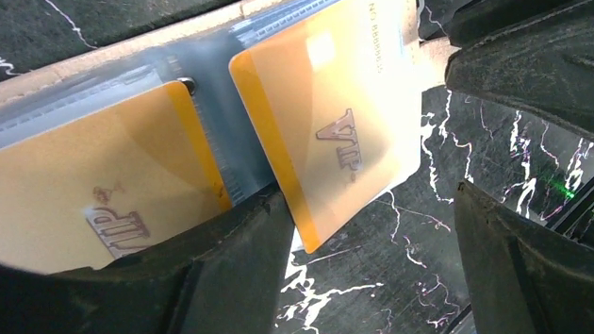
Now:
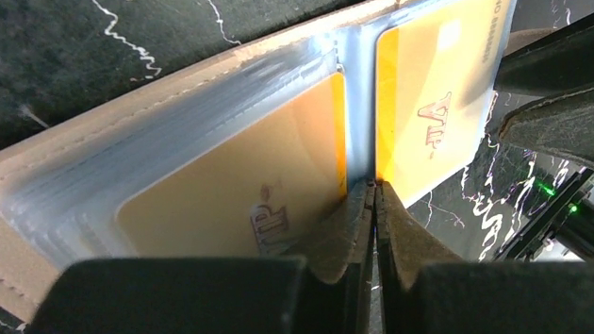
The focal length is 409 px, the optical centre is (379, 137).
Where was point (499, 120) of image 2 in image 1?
[462, 118]
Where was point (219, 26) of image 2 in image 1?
[77, 34]
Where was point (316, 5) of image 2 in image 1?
[183, 9]
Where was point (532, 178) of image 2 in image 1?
[532, 180]
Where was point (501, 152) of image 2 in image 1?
[476, 152]
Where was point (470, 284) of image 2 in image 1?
on the gripper
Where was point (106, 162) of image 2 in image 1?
out of view
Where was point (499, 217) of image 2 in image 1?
hidden
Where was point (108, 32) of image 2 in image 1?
out of view
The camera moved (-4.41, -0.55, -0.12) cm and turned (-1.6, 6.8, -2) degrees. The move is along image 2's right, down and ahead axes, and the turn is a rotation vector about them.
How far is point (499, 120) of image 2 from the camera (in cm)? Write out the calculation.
In image 1: (462, 118)
Lens distortion: small
Corrected for the turn = (462, 118) rotated by (1.6, -6.8, 2) degrees = (413, 109)
Parallax in x = 413 - 499 = -86 px
Pixels from centre = 413 - 379 = 34 px
Depth = (focal length * move right - pixels from centre * move ahead) / parallax = (409 * (-4.41) - 34 * (-0.12)) / (-86) = (-1803.69 - (-4.08)) / (-86) = -1799.61 / (-86) = 20.9 cm
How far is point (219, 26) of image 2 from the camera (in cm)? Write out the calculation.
In image 1: (77, 34)
Lens distortion: small
Corrected for the turn = (77, 34) rotated by (1.6, -6.8, 2) degrees = (-4, -2)
Parallax in x = -4 - 219 = -223 px
Pixels from centre = -4 - 379 = -383 px
Depth = (focal length * move right - pixels from centre * move ahead) / parallax = (409 * (-4.41) - (-383) * (-0.12)) / (-223) = (-1803.69 - 45.96) / (-223) = -1849.65 / (-223) = 8.3 cm
